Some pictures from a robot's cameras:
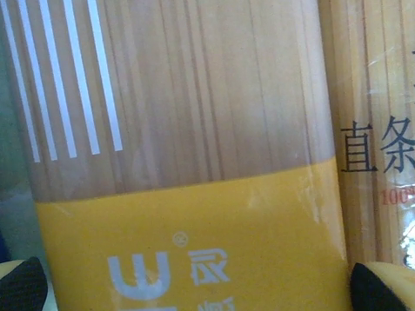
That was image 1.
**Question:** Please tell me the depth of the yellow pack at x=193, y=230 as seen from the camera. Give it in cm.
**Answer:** 7.4

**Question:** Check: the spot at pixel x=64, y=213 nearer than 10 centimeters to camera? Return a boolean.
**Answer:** True

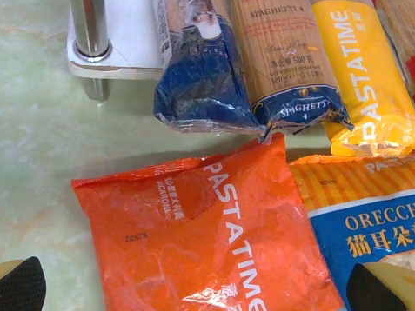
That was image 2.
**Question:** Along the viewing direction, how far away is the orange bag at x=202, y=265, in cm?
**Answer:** 23.7

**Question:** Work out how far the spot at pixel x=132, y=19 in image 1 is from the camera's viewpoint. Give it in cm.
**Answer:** 6.9

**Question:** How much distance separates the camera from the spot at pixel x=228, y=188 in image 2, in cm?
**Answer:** 26.4

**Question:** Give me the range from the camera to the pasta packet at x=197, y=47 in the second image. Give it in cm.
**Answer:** 25.2

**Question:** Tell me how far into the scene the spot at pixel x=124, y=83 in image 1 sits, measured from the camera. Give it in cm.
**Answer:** 7.1

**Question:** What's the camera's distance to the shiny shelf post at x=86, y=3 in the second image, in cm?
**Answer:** 22.4

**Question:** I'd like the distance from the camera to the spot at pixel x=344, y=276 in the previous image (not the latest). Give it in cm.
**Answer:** 8.6

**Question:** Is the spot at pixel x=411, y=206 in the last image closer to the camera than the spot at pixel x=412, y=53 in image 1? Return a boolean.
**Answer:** False

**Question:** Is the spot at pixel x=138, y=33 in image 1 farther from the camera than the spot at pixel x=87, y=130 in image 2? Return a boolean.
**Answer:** False

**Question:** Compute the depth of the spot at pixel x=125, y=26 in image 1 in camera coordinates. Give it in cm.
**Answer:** 7.0

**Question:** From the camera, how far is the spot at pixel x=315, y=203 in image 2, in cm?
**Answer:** 29.9

